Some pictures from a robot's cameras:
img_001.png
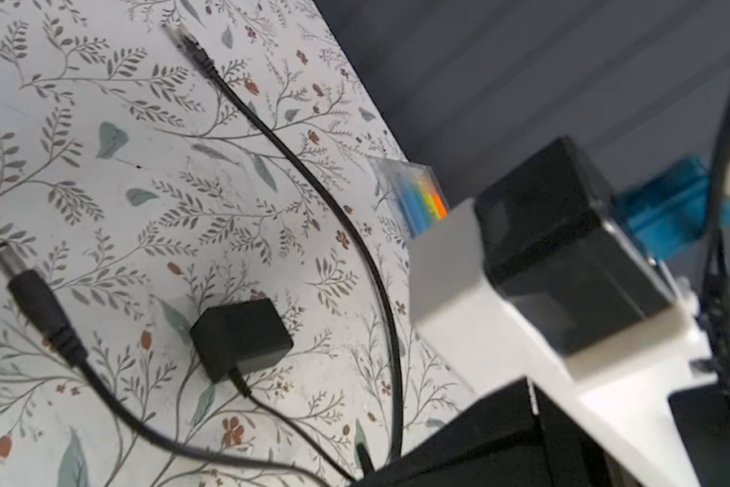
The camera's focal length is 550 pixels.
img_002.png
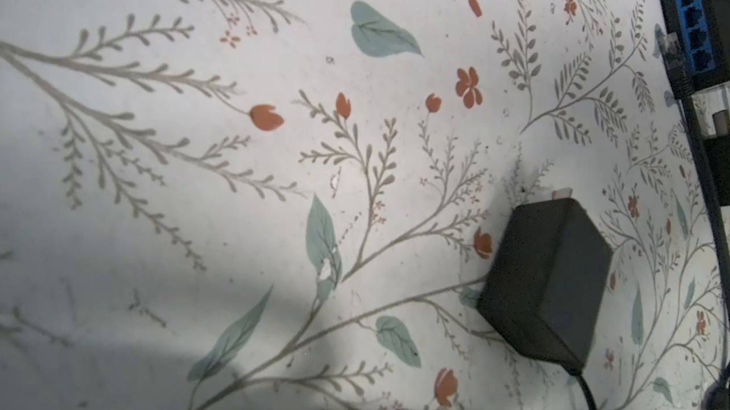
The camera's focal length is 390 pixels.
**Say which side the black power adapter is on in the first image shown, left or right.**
left

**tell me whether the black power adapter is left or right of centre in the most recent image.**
right

